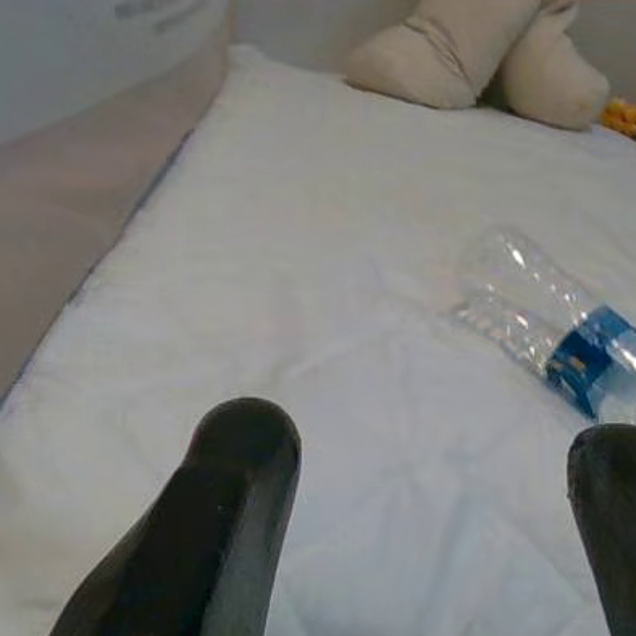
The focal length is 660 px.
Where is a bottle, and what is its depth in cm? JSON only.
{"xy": [525, 302], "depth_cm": 51.9}
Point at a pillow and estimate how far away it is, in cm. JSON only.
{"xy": [20, 125], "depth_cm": 38.4}
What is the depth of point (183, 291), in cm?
45.5
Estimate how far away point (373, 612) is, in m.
0.300
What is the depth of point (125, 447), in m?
0.321
